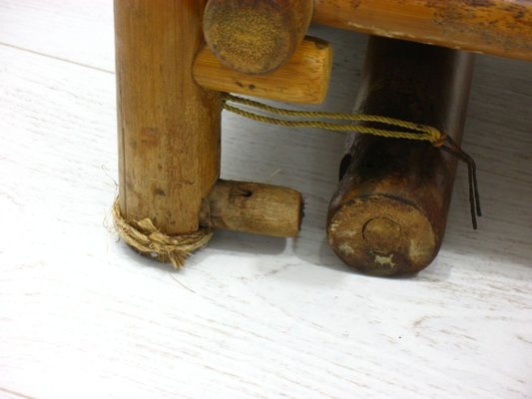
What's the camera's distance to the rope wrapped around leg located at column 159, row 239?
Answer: Roughly 25.2 inches
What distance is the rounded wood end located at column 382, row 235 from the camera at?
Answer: Roughly 24.6 inches
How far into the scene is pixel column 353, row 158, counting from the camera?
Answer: Roughly 25.8 inches
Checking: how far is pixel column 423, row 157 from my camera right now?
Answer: Roughly 25.4 inches
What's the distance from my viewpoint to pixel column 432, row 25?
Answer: Roughly 22.9 inches
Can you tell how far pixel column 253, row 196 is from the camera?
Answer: Roughly 25.4 inches
